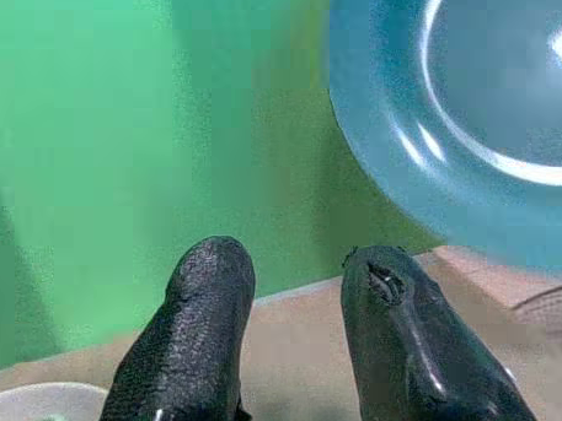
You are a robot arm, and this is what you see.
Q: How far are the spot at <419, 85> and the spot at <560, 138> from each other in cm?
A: ~7.1 cm
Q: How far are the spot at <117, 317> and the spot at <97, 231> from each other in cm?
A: ~7.9 cm
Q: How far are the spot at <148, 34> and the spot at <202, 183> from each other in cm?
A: ~11.5 cm
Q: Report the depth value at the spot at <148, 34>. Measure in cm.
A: ~34.8 cm
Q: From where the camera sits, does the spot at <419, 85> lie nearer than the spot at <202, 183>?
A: yes
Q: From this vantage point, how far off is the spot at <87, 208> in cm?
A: ~37.6 cm
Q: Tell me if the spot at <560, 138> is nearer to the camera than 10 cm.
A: no
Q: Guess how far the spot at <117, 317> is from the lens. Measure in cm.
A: ~41.2 cm
